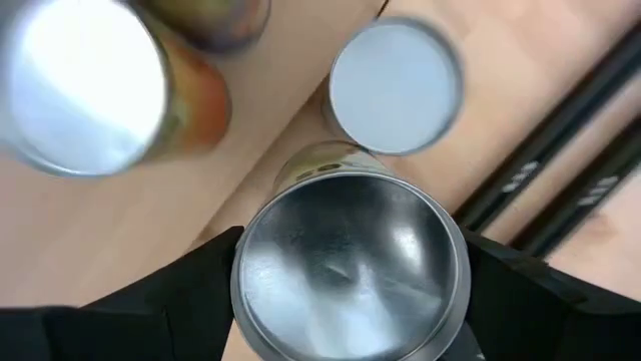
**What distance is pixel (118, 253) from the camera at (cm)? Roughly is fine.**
22 centimetres

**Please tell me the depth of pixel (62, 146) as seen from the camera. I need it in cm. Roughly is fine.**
11 centimetres

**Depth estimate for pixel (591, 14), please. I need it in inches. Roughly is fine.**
10 inches

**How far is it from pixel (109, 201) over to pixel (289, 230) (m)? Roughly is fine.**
0.18 metres

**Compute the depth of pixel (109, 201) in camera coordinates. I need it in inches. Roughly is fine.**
8 inches

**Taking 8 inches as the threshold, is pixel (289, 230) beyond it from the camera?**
no

